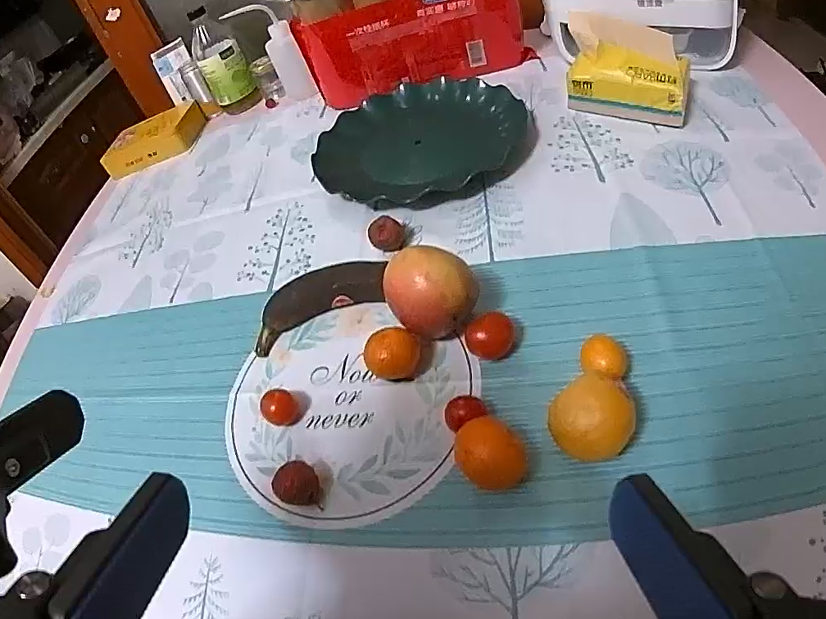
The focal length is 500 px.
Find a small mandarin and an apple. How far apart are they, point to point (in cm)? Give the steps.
Small mandarin: at (392, 354), depth ≈ 34.3 cm
Apple: at (429, 292), depth ≈ 32.9 cm
Offset in the image plane ≈ 4.8 cm
Depth offset = 34.3 - 32.9 = 1.4 cm
Straight-line distance = √(offset in the image plane² + depth offset²) = √(4.8² + 1.4²) = 5.0 cm
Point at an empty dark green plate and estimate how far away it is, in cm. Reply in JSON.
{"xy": [424, 149], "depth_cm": 51.9}
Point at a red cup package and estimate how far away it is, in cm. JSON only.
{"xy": [411, 10], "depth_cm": 51.3}
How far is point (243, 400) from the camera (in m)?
0.39
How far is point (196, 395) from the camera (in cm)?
41.0
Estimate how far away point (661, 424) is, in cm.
29.0
